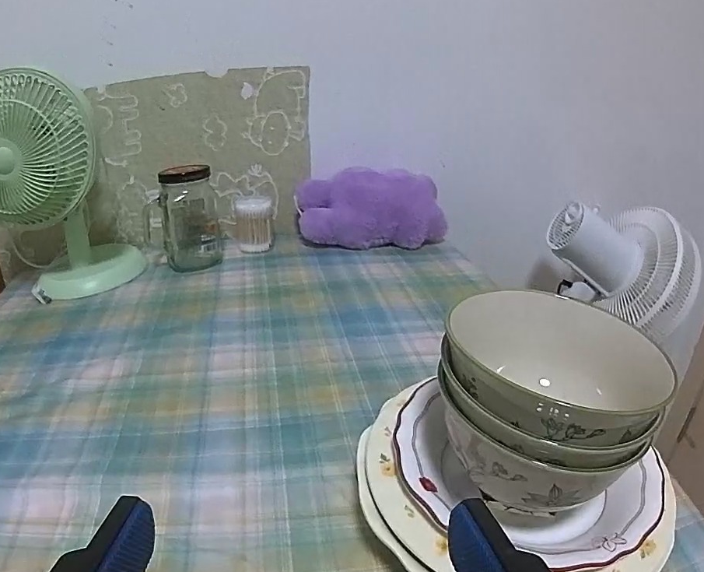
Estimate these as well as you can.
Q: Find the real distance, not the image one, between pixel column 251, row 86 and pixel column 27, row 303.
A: 46.7 cm
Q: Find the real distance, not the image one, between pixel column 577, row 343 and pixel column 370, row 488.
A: 15.3 cm
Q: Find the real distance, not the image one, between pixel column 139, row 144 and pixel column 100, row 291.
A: 25.8 cm
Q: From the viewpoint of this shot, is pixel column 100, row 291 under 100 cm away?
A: yes
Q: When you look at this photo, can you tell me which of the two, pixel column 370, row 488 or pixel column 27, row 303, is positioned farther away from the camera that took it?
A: pixel column 27, row 303
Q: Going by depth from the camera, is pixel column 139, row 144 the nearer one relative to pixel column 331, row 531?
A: no
